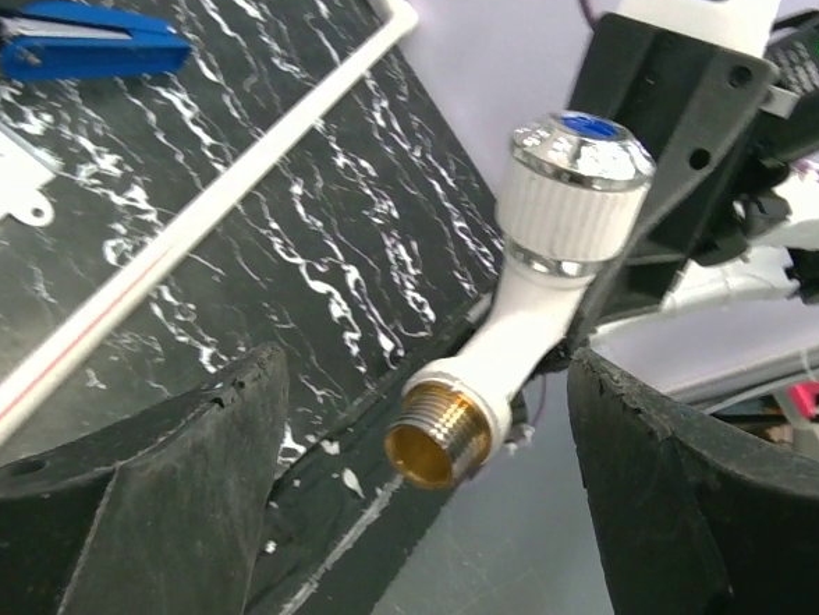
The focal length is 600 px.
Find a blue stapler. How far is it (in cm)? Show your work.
Position in the image: (57, 36)
Edge pixels: (82, 3), (82, 77)
Size in pixels = 77 - 3 = 74 px
Real size ≈ 5.8 cm
Distance = focal length * real size / size in pixels = 600 * 5.8 / 74 = 47.0 cm
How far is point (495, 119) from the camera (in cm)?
86.5
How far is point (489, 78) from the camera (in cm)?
84.5
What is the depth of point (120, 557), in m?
0.07
